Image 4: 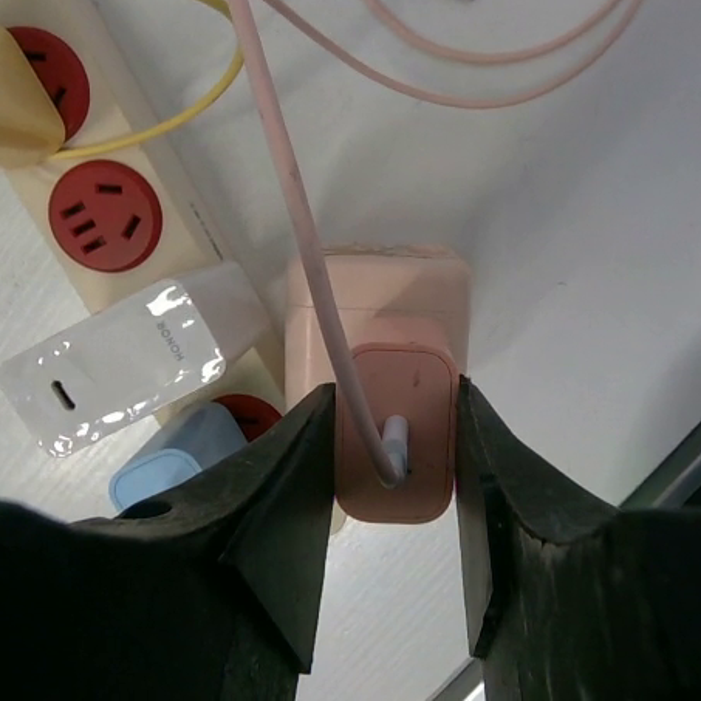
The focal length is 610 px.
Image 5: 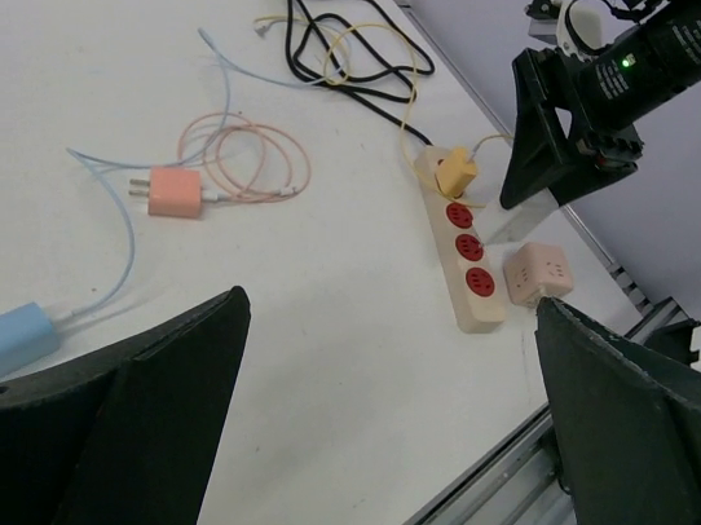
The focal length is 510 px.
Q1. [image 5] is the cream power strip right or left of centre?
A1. right

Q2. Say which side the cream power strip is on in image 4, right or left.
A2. left

